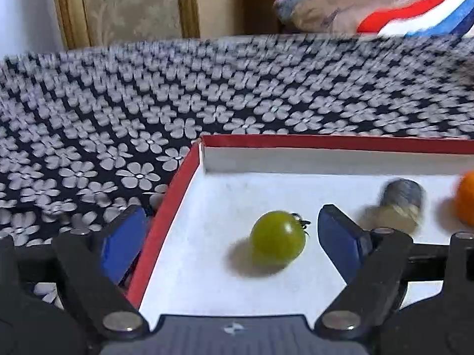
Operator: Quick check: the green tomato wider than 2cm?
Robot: yes
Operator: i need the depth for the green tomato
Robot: Estimated at 21.3cm.
